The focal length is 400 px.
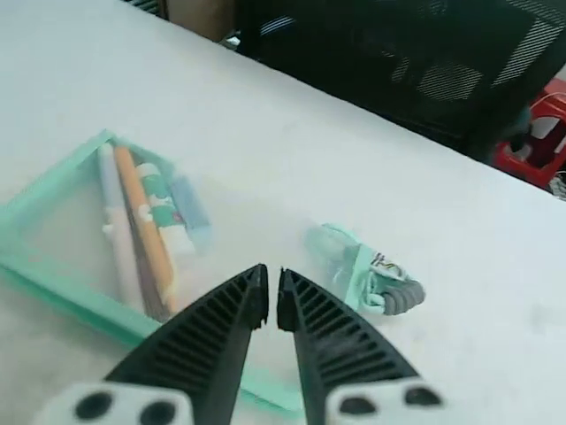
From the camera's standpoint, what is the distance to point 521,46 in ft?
1.518

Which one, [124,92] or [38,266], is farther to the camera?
[124,92]

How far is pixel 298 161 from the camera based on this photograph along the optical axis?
0.362 metres

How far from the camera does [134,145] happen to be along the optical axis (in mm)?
293

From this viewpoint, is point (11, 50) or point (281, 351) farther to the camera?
point (11, 50)

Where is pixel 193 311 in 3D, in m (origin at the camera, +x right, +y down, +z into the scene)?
(-0.027, 0.026, 0.108)

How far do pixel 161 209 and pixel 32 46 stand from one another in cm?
24.4

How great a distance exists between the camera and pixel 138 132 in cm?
33.1

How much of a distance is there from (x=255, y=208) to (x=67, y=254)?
12.9cm

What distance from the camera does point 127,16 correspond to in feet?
1.496

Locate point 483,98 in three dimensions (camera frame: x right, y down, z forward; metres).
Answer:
(0.257, -0.154, 0.540)

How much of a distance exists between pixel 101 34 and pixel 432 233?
384 mm

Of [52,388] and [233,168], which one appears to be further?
[233,168]

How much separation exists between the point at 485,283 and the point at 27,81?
41.6 cm

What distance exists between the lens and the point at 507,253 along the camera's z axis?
35.3 cm

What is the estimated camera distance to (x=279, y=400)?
0.678ft

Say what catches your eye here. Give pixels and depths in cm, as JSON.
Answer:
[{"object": "stationery", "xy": [146, 233], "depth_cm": 24.7}]

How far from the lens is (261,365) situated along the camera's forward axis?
228 millimetres
